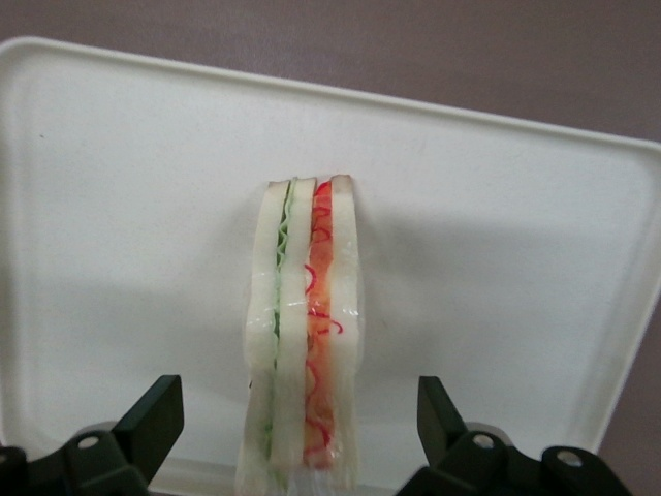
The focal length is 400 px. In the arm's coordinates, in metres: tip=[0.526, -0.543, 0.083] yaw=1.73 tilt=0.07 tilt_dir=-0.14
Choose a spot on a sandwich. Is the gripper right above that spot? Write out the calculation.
Sandwich: at (306, 341)
Going straight down, the gripper lands at: (303, 381)
Offset right in the picture ≈ 0.001 m
Offset up in the picture ≈ 0.013 m
Picture right, in the arm's axes = (cos(yaw), sin(yaw)) = (cos(1.73), sin(1.73)) = (-0.159, 0.987)
Picture up, in the arm's axes = (-sin(yaw), cos(yaw)) = (-0.987, -0.159)
Move = offset right × picture right + offset up × picture up = 0.001 × (-0.159, 0.987) + 0.013 × (-0.987, -0.159) = (-0.013, -0.001) m
Target = tip + move = (0.526, -0.543) + (-0.013, -0.001) = (0.513, -0.544) m
Length of the move = √((-0.013)² + (-0.001)²) = 0.013 m
Lined up (within 0.02 m)? 0.013 < 0.02, so yes
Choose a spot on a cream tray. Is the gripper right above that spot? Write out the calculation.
Cream tray: at (485, 248)
Going straight down, the gripper lands at: (303, 381)
Offset right in the picture ≈ 0.100 m
Offset up in the picture ≈ 0.037 m
Picture right, in the arm's axes = (cos(yaw), sin(yaw)) = (cos(1.73), sin(1.73)) = (-0.159, 0.987)
Picture up, in the arm's axes = (-sin(yaw), cos(yaw)) = (-0.987, -0.159)
Move = offset right × picture right + offset up × picture up = 0.100 × (-0.159, 0.987) + 0.037 × (-0.987, -0.159) = (-0.052, 0.093) m
Target = tip + move = (0.526, -0.543) + (-0.052, 0.093) = (0.474, -0.450) m
Length of the move = √((-0.052)² + 0.093²) = 0.107 m
Lined up (within 0.02 m)? 0.107 ≥ 0.02, so no
